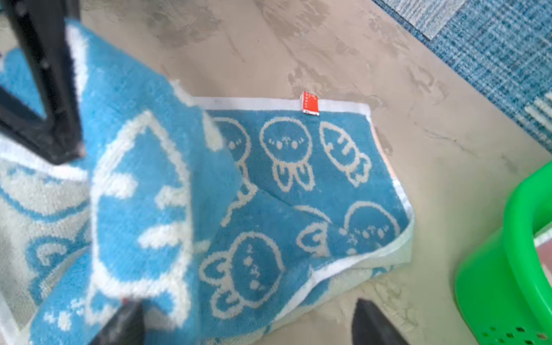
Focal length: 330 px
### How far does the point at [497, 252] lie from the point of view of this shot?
24.6 centimetres

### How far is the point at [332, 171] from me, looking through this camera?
31.1 centimetres

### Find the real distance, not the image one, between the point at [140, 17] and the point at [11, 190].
25.5 centimetres

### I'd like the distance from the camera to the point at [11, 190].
11.7 centimetres

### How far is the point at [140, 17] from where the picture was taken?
31.6 centimetres

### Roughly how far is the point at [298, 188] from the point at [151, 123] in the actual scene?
20.4 centimetres

